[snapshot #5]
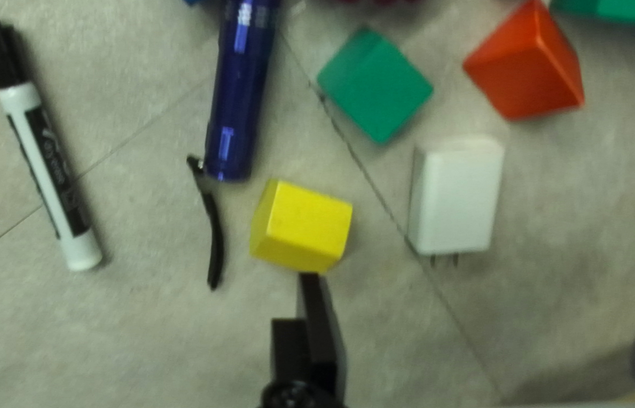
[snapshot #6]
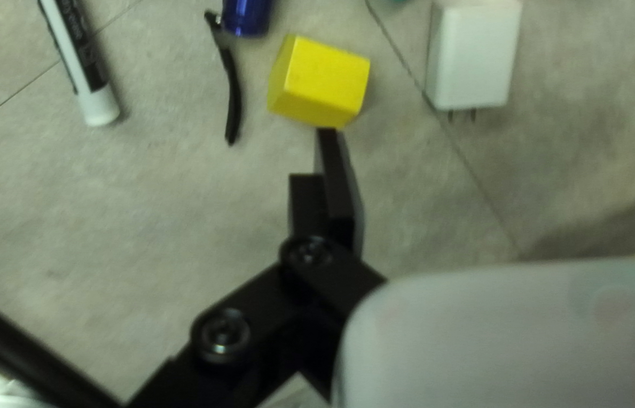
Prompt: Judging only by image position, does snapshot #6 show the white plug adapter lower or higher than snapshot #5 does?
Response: Higher

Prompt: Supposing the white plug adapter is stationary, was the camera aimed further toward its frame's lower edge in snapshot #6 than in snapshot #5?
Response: Yes

